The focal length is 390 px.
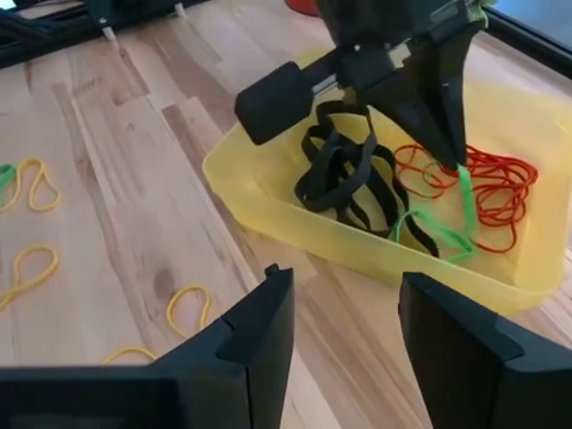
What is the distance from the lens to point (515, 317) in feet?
0.883

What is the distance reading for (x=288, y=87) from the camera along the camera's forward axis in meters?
0.226

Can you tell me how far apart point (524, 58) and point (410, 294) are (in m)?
0.483

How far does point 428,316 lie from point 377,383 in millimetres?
199

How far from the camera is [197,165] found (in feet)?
1.312

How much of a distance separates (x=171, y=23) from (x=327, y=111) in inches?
12.96

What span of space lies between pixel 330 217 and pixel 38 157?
0.324m

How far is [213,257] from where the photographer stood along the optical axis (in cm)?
33.1

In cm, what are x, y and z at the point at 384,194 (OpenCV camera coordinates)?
(8.6, -1.7, 33.3)

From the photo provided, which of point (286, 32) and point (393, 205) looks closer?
point (393, 205)

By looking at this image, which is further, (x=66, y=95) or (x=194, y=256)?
(x=66, y=95)

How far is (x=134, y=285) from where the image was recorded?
0.324m

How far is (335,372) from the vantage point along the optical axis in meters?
0.264

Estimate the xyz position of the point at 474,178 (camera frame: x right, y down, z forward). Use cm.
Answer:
(17.3, -3.3, 34.3)

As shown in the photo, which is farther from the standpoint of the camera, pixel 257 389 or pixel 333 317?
pixel 333 317

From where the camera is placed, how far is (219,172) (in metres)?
0.323

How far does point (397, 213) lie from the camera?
12.71 inches

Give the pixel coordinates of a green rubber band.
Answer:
(467, 205)
